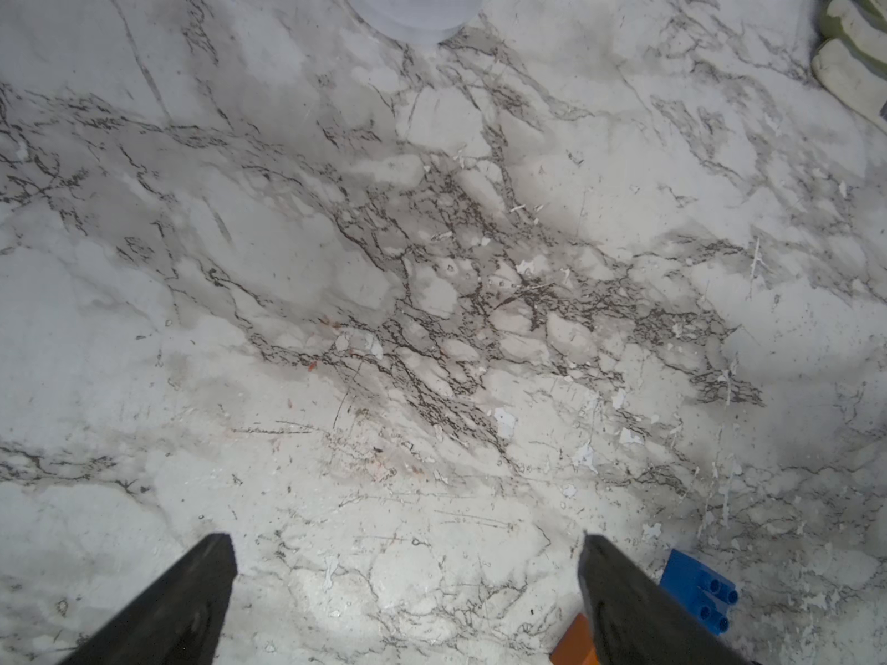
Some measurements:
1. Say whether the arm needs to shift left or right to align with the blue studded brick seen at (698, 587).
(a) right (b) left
a
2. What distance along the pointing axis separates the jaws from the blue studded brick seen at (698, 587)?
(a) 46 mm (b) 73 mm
b
